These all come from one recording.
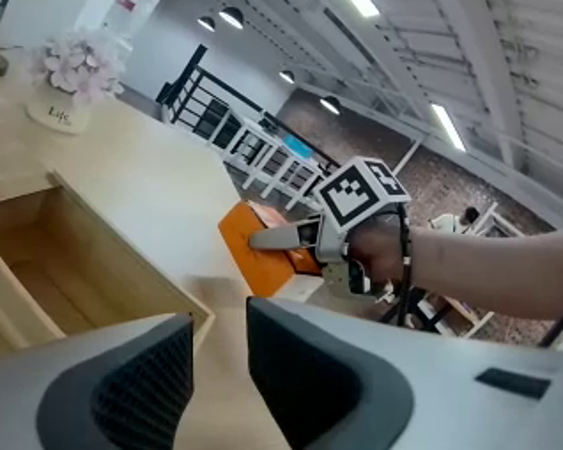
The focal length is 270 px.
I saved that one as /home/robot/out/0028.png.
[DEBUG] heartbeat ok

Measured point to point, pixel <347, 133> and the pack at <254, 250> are 507.3cm apart.
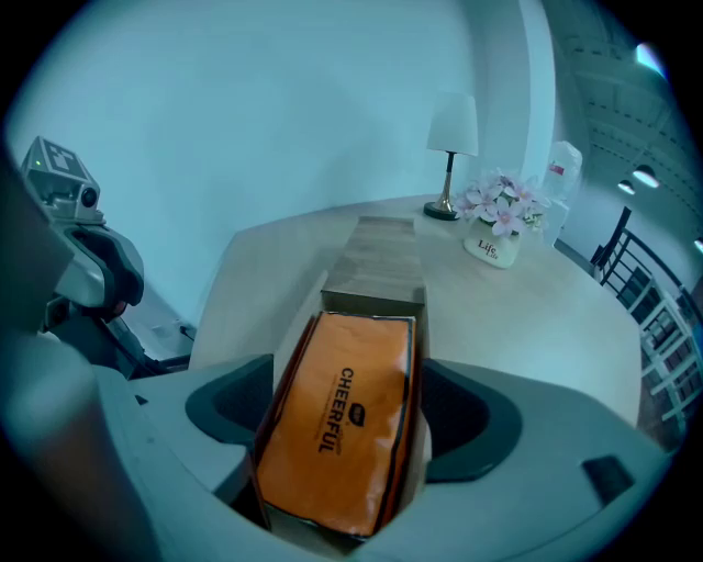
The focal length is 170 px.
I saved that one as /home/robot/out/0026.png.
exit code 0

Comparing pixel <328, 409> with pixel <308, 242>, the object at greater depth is pixel <308, 242>.
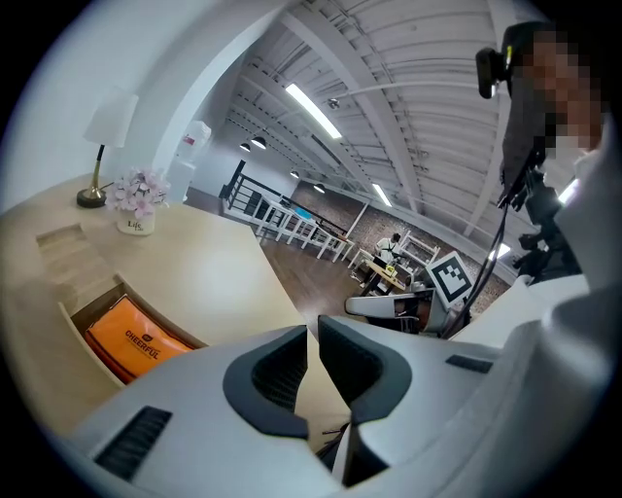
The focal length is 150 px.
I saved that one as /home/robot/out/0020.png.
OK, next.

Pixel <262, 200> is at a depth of 344.6cm.
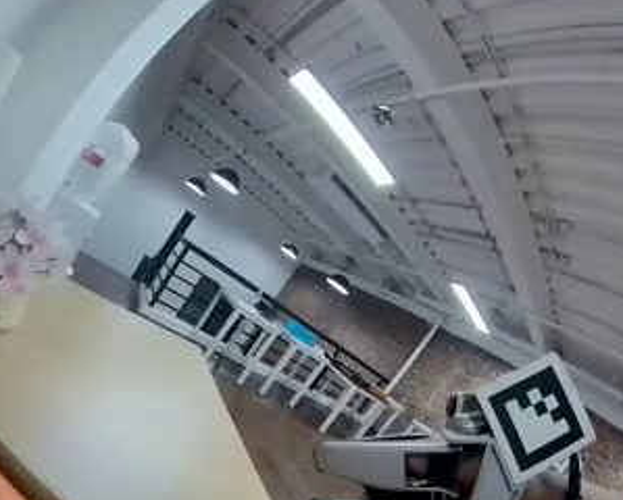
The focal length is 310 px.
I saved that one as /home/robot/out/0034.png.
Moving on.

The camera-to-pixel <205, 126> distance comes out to 517.0cm.
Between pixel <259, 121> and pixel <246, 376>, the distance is 346.8cm.
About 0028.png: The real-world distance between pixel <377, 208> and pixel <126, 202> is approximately 36.8cm.
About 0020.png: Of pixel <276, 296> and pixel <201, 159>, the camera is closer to pixel <276, 296>.
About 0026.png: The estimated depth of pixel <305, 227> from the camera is 48.7cm.
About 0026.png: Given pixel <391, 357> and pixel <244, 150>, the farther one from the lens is pixel <244, 150>.
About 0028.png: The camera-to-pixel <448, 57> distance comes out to 281.7cm.
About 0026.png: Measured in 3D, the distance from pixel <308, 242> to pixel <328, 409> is 38.5cm.
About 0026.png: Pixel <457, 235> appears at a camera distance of 39.8cm.
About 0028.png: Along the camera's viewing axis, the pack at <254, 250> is 36.7cm out.
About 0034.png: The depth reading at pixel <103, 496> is 21.4cm.
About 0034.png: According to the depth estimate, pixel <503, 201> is 255.7cm from the camera.
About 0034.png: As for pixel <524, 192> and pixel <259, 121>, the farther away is pixel <259, 121>.
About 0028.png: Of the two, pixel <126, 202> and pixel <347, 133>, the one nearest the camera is pixel <126, 202>.
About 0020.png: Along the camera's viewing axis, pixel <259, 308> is 37.3cm out.
